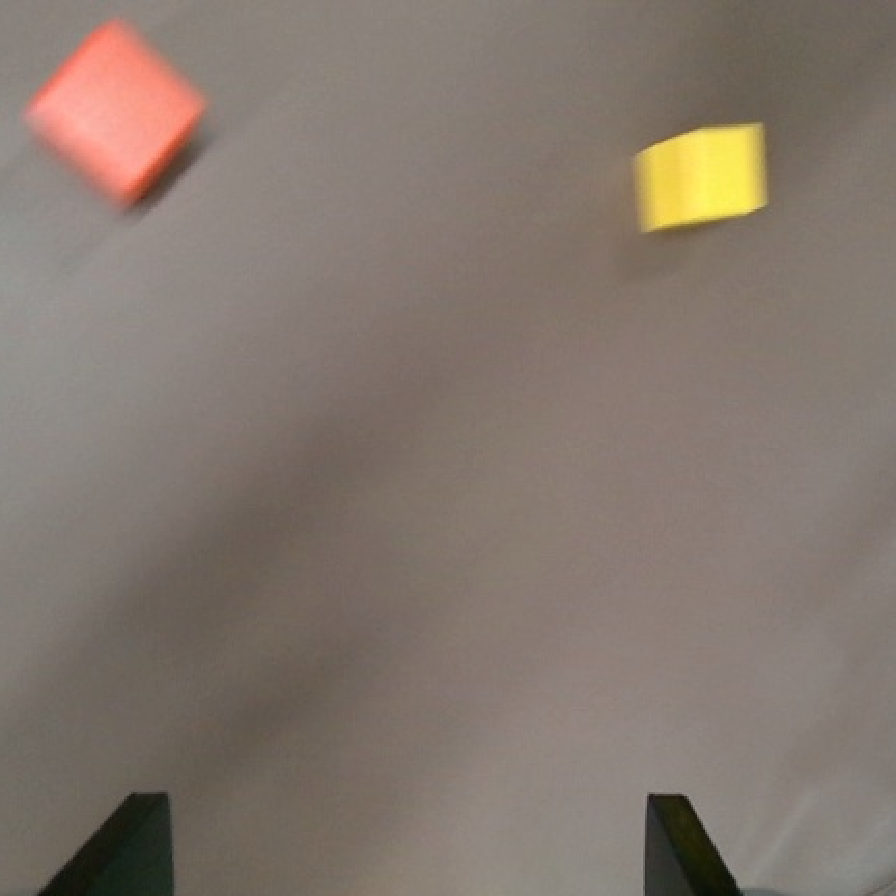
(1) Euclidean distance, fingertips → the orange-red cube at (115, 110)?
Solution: The fingertips are 33.7 cm from the orange-red cube at (115, 110).
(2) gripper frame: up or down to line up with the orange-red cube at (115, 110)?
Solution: To aim directly at the orange-red cube at (115, 110), the end effector must shift, in its own frame, up.
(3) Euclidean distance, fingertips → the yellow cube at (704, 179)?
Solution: The fingertips are 44.3 cm from the yellow cube at (704, 179).
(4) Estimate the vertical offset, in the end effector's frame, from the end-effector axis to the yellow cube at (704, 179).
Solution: In the end effector's frame, the vertical correction needed to align with the yellow cube at (704, 179) is 23.2 cm up.
